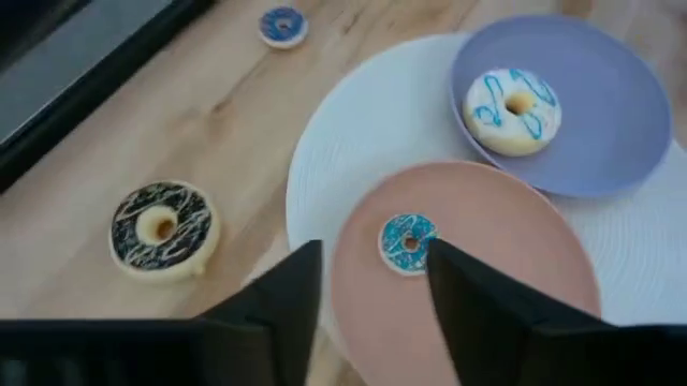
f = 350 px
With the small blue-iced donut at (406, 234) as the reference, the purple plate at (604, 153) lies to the right in the picture.
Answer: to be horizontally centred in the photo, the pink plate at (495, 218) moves left.
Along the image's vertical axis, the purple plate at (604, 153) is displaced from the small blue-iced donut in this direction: up.
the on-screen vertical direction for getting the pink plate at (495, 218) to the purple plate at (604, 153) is up
